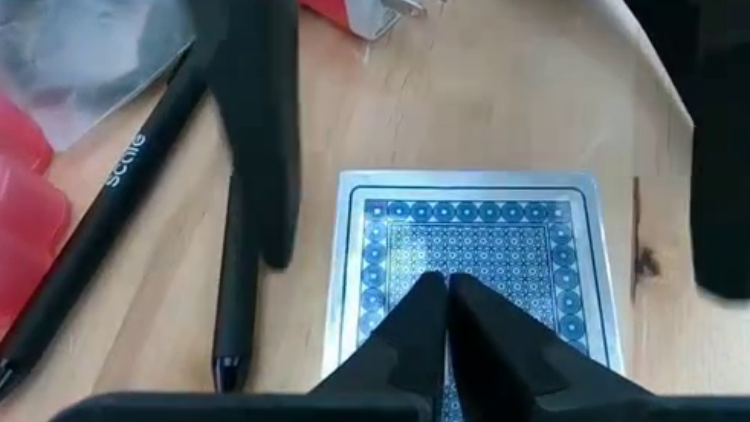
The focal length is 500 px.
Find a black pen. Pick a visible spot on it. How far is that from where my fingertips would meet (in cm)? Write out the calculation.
Where the fingertips would meet: pixel (435, 297), depth ≈ 11.0 cm
Black pen: pixel (29, 335), depth ≈ 12.1 cm
Forward = object depth - fingertip depth = 12.1 - 11.0 = 1.1 cm
Right of the fingertips ≈ -9.9 cm
Down from the fingertips ≈ 1.2 cm
Straight-line distance = √(forward² + right² + down²) = √(1.1² + (-9.9)² + 1.2²) = 10.0 cm
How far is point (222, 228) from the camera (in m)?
0.137
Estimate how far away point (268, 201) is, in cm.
8.5
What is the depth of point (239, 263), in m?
0.128
